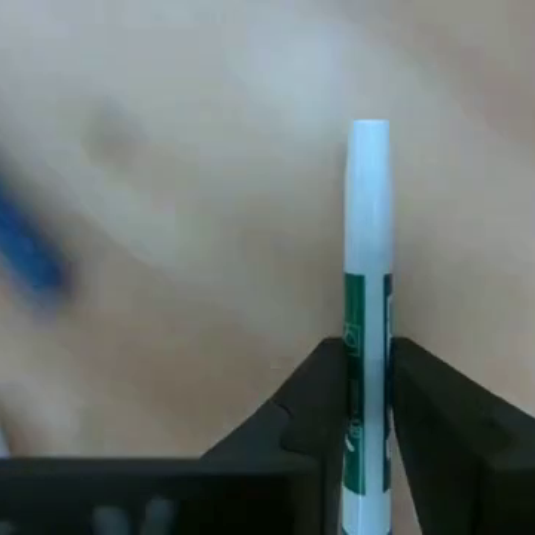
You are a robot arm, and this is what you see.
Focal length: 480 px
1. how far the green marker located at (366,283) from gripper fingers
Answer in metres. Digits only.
0.017
